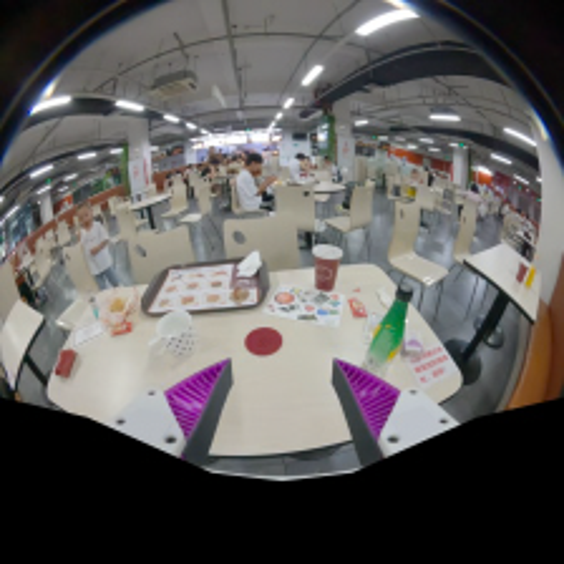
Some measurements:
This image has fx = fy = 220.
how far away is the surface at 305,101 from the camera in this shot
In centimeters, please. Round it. 526
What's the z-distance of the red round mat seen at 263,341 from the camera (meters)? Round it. 0.51
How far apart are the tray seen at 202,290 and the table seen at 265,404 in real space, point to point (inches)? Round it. 17
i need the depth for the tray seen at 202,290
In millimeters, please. 684
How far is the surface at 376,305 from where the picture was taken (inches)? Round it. 24
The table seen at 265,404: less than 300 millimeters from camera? no
